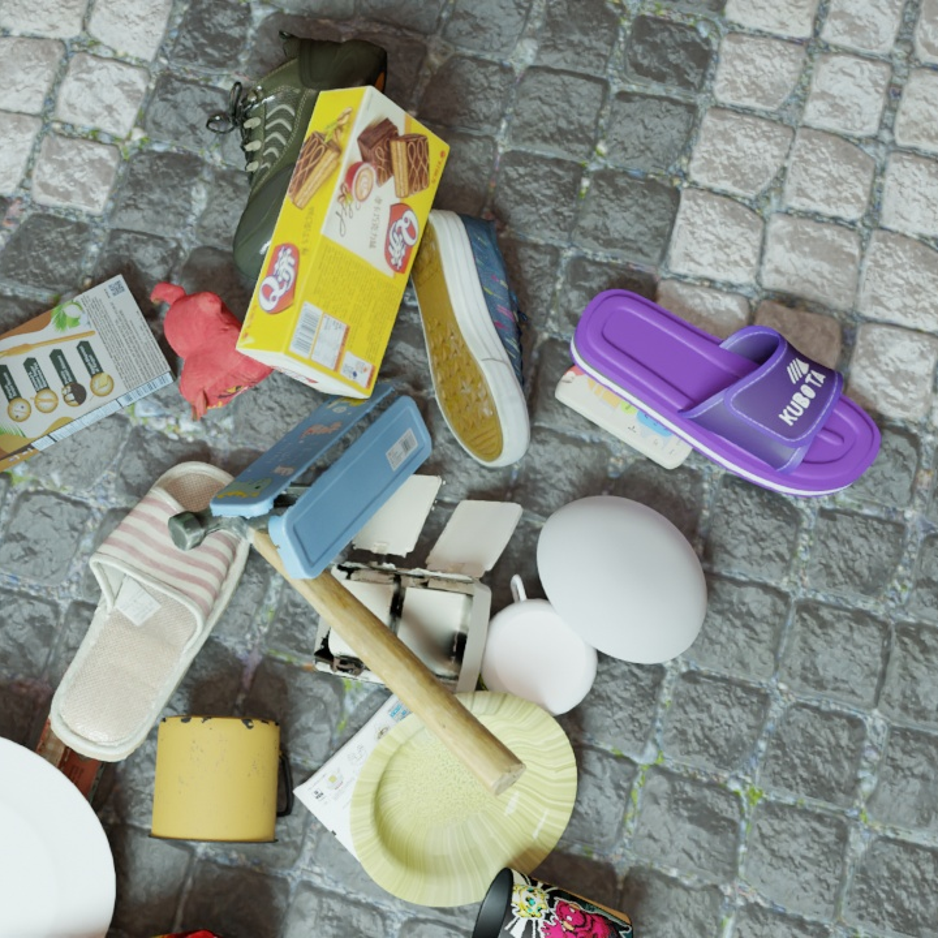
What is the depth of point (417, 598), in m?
0.94
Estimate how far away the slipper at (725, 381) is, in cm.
98.1
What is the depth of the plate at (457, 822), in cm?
93.4
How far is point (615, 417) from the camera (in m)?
1.01
